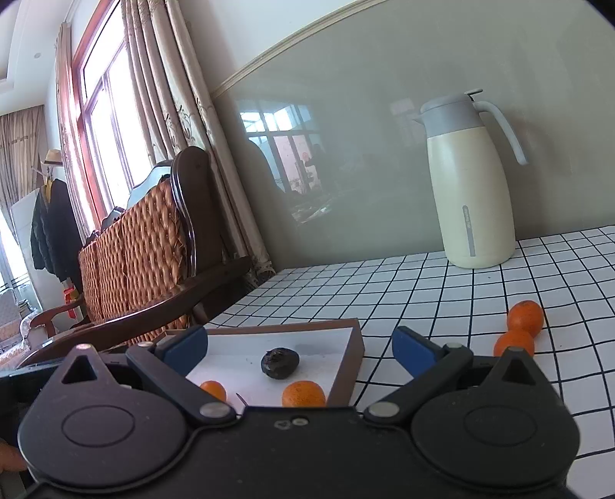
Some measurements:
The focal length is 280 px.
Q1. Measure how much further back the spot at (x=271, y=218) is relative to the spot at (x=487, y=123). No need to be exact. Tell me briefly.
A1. by 37 cm

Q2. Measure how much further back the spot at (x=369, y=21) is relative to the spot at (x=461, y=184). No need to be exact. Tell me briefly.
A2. by 7 cm

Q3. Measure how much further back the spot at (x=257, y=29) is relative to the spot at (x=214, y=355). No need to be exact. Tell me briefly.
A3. by 19 cm

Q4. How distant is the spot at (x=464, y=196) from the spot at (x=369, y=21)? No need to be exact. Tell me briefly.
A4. They're about 43 cm apart.

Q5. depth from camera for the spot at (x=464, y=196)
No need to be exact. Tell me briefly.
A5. I'd say 37 cm.

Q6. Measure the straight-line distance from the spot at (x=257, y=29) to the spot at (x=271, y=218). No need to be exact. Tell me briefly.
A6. About 55 cm apart.

